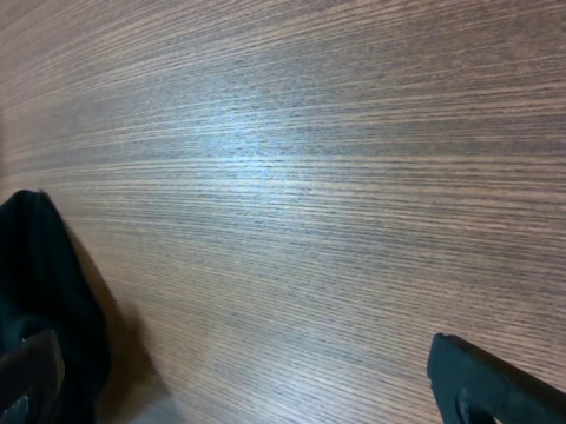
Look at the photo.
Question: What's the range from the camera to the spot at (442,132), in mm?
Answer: Depth: 157 millimeters.

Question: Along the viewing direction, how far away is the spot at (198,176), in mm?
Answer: Somewhere near 229 millimeters.

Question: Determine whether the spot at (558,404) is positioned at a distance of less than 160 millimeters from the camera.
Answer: Yes.

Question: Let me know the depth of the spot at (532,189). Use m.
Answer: 0.14 meters from the camera.

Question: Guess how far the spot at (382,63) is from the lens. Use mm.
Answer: The spot at (382,63) sits about 166 millimeters away.

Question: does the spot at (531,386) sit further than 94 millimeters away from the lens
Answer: No.

